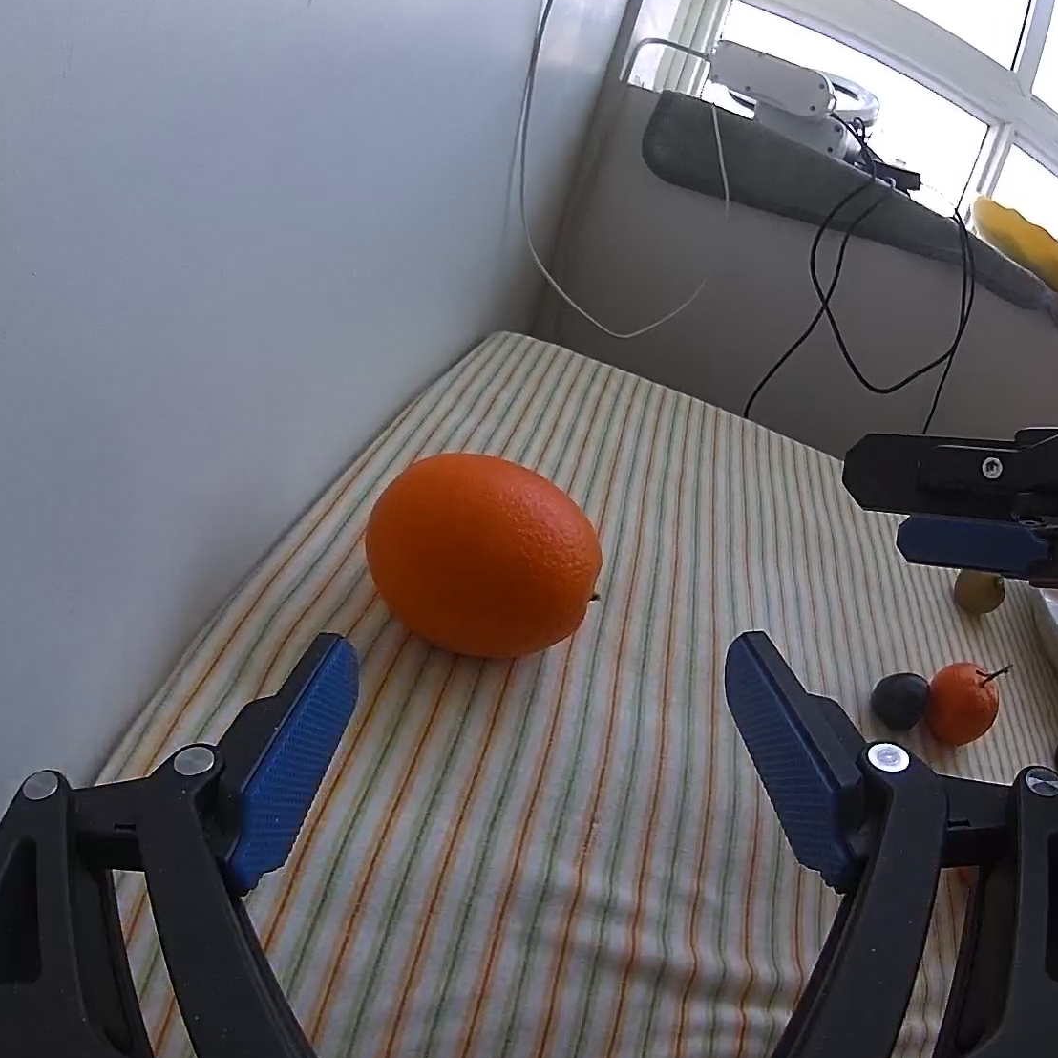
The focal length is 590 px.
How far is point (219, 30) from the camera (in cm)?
8.1
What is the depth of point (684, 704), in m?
0.19
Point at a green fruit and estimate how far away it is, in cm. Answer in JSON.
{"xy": [898, 700], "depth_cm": 20.1}
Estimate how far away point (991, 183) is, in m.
0.89
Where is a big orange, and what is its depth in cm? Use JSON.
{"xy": [484, 558], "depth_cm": 16.3}
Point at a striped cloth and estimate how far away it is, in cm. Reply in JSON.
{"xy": [542, 877], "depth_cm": 13.4}
